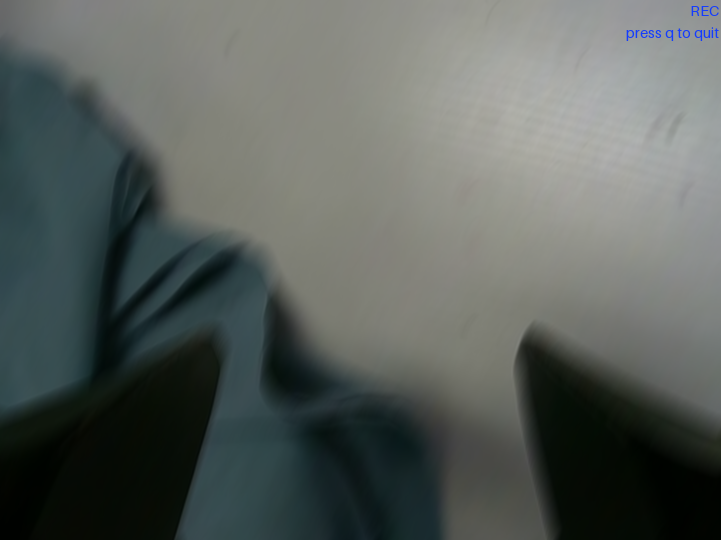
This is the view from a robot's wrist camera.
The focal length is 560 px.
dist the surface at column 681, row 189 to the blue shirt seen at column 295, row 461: 171 millimetres
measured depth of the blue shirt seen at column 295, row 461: 214 millimetres
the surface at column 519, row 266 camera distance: 207 millimetres
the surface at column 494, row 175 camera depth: 209 millimetres
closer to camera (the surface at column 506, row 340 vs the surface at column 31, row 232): The surface at column 506, row 340
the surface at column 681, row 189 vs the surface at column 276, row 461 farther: The surface at column 276, row 461
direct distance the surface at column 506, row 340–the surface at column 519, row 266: 29 millimetres
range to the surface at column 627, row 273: 191 millimetres
